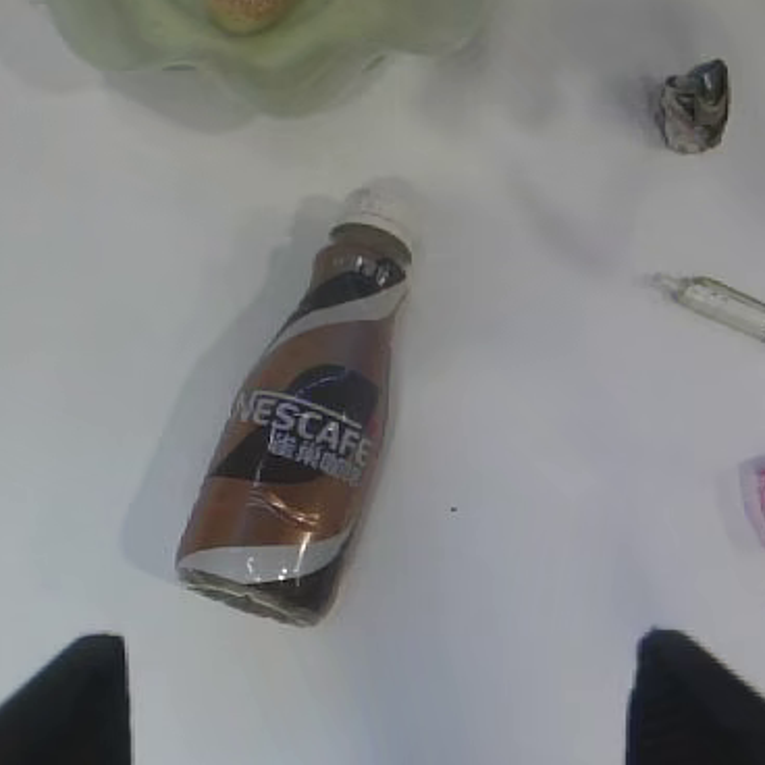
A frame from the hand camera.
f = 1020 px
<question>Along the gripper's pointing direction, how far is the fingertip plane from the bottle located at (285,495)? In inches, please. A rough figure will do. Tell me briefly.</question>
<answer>About 8 inches along the axis.</answer>
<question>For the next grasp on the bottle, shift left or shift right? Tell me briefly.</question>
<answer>It's left for the bottle.</answer>
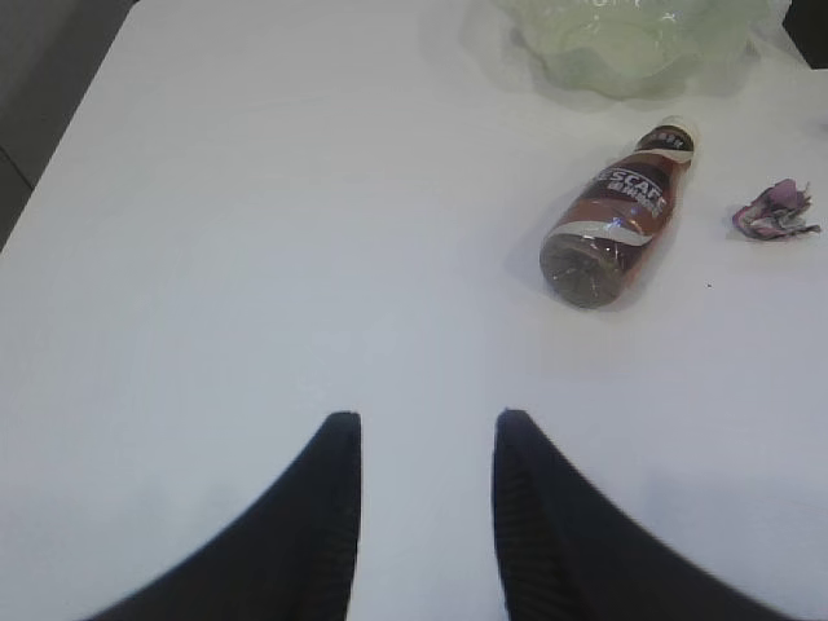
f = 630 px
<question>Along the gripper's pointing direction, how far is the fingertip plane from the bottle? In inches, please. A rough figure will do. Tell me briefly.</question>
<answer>About 10 inches along the axis.</answer>
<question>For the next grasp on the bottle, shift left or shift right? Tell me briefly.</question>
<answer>It's right for the bottle.</answer>
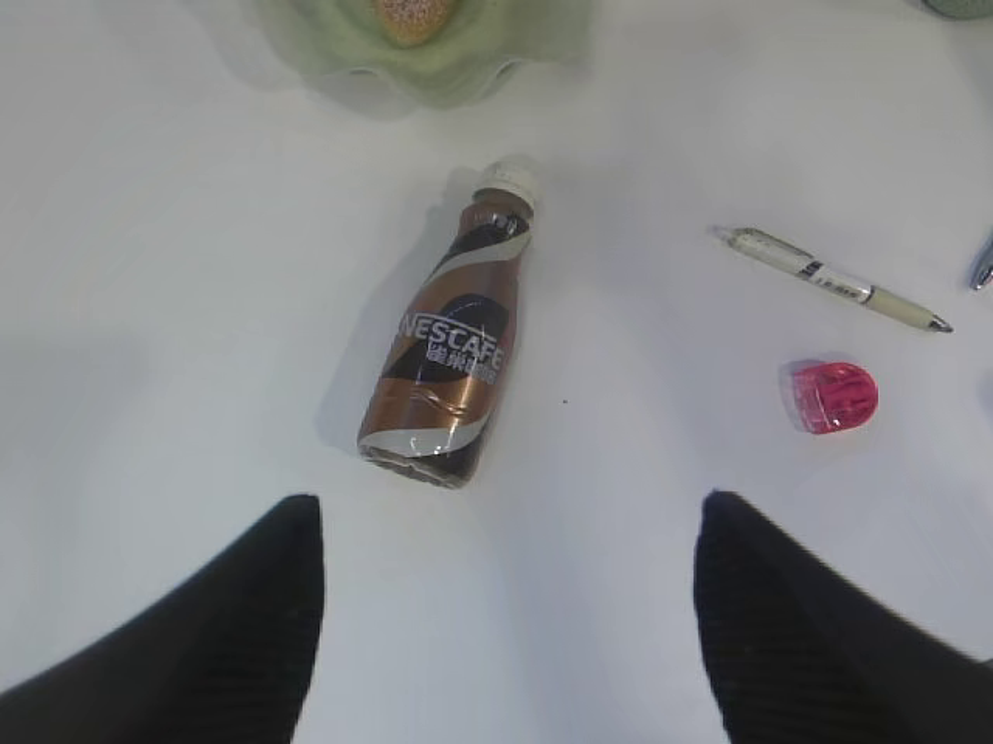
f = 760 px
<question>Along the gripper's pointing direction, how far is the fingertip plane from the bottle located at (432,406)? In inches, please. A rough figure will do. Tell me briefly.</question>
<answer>About 8 inches along the axis.</answer>
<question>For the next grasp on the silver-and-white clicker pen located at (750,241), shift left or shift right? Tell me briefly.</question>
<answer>It's right for the silver-and-white clicker pen.</answer>
